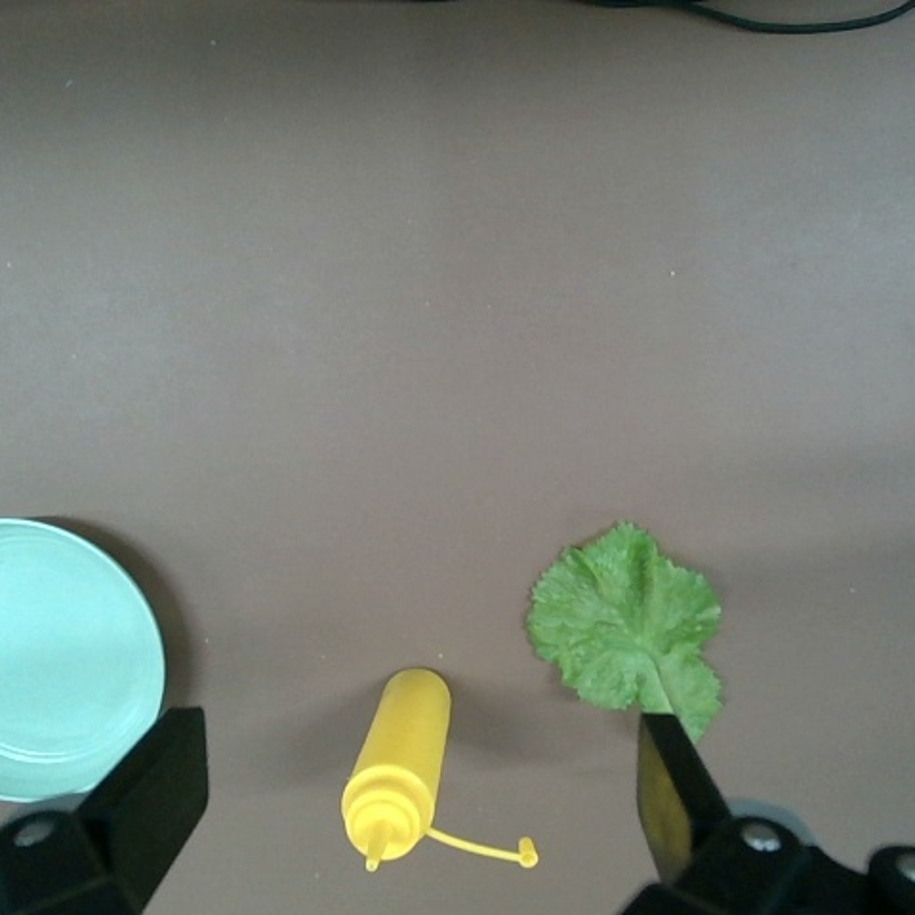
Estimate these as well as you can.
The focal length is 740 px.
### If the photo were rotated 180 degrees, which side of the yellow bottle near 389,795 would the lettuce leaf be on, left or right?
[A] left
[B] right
[A] left

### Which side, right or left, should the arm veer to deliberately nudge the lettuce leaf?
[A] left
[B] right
[B] right

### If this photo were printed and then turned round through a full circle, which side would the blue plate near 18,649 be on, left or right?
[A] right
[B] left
[B] left

